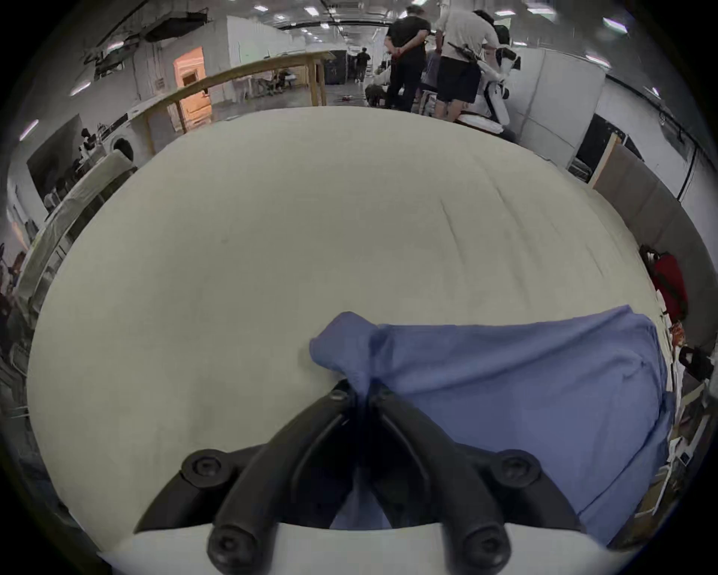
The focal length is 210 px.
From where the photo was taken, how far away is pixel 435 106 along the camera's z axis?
5.215 ft

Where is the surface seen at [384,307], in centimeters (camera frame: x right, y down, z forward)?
(1.7, 1.3, 14.2)

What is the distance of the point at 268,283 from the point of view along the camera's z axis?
0.149 metres

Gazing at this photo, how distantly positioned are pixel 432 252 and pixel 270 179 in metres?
0.220

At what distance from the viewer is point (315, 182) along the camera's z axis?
23.1cm

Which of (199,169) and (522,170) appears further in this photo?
(522,170)

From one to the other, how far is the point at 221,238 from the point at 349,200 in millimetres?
135

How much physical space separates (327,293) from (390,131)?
428 millimetres

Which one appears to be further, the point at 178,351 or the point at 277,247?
the point at 277,247

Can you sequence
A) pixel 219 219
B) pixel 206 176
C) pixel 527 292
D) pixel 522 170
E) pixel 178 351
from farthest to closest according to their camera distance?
pixel 522 170 → pixel 206 176 → pixel 219 219 → pixel 527 292 → pixel 178 351

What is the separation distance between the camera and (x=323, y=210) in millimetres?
199

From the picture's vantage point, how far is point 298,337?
0.129 metres

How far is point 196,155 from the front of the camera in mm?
333

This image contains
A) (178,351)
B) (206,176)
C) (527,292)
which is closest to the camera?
(178,351)

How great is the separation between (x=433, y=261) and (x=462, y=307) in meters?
0.046

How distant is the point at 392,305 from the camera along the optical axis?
5.63 inches

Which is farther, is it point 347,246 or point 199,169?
point 199,169

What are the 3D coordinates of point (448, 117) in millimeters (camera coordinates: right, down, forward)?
(925, -1764, 1611)

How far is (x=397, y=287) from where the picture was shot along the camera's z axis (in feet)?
0.497

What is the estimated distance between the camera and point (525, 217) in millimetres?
228

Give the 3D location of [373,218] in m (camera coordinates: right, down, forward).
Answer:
(0.014, -0.066, 0.194)

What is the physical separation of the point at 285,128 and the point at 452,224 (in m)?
0.451

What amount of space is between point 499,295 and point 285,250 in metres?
0.181
